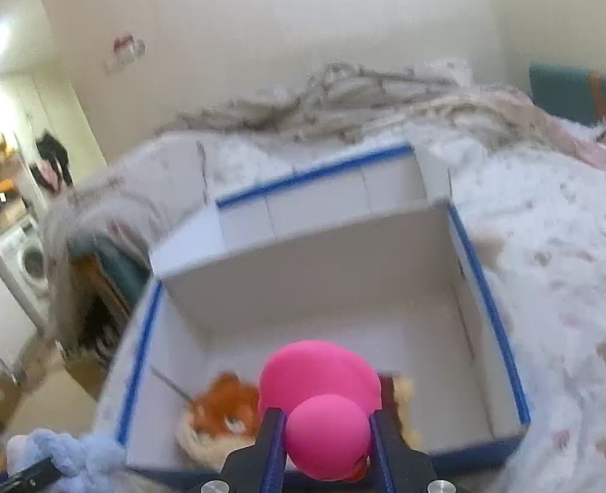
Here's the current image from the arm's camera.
Operator: Would you say the point at <410, 339> or the point at <422, 400> is farther from the camera?
Robot: point at <410, 339>
Operator: Camera distance of the point at <481, 424> in millimetres? Digits only.
Robot: 282
Operator: Is the point at <599, 213> or is the point at <490, 79> the farther one from the camera?
Robot: point at <490, 79>
Operator: Answer this for the image: the point at <513, 164> closer to the camera than the point at <175, 307>?
Robot: No
Operator: how far apart the point at <490, 79> and the point at <513, 164>
Measure in millimetres. Digits only.
Robot: 1097
